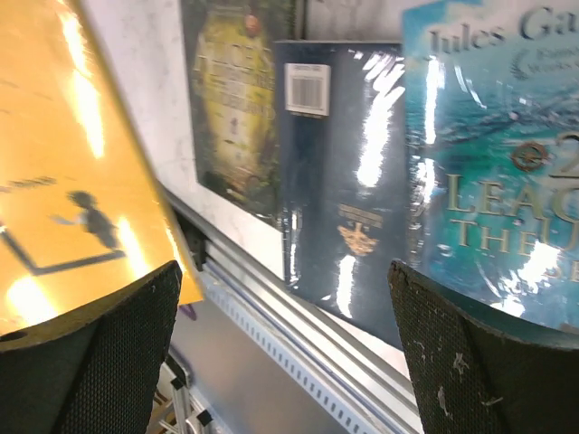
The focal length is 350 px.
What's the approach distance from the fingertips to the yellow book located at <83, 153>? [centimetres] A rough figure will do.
12 cm.
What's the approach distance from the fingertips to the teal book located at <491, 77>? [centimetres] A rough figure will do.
6 cm.
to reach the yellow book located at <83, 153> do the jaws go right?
No.
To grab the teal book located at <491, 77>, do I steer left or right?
Right.
